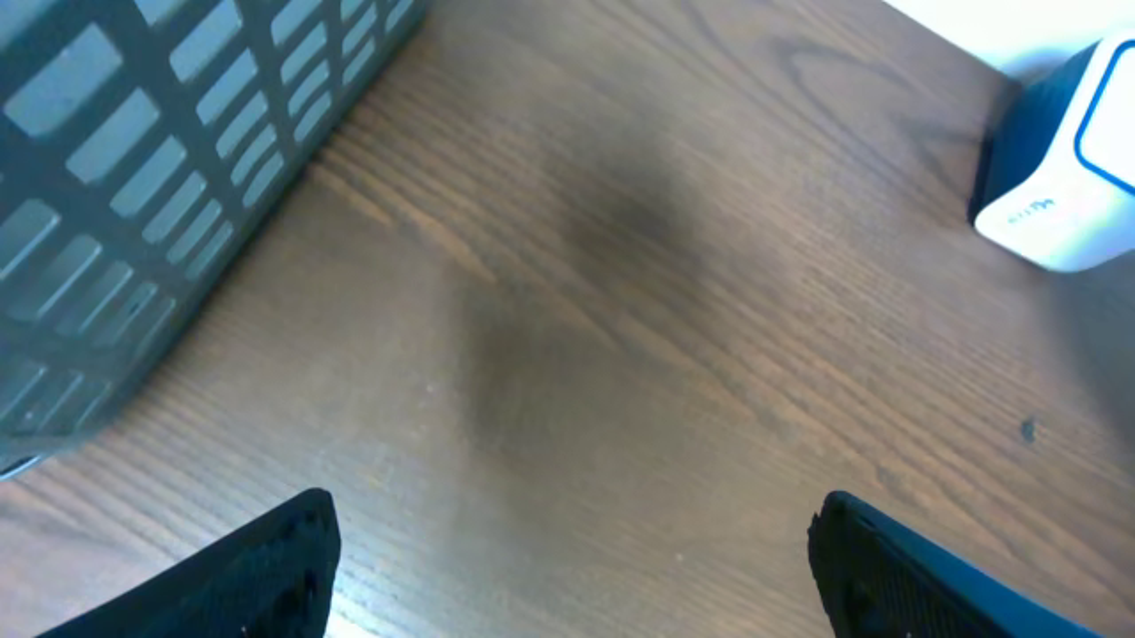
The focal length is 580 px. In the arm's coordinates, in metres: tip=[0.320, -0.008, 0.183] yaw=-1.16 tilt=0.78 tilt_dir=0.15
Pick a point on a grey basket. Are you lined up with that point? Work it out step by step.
Grey basket: pixel (174, 98)
Where the gripper would land if it went straight down: (466, 503)
Offset right in the picture ≈ -0.097 m
Offset up in the picture ≈ 0.107 m
Picture right, in the arm's axes = (cos(yaw), sin(yaw)) = (cos(-1.16), sin(-1.16)) = (0.399, -0.917)
Picture up, in the arm's axes = (-sin(yaw), cos(yaw)) = (0.917, 0.399)
Move = offset right × picture right + offset up × picture up = -0.097 × (0.399, -0.917) + 0.107 × (0.917, 0.399) = (0.059, 0.132) m
Target = tip + move = (0.320, -0.008) + (0.059, 0.132) = (0.379, 0.124) m
Length of the move = √(0.059² + 0.132²) = 0.145 m
Lined up (within 0.02 m)? 0.145 ≥ 0.02, so no
